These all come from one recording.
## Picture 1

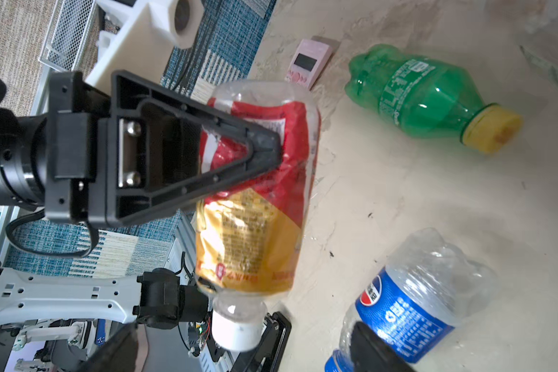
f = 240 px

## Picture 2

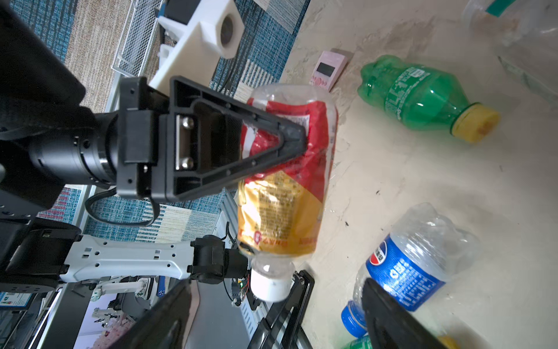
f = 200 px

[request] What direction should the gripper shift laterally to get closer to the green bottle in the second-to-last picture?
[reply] right
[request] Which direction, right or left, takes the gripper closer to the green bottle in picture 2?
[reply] right
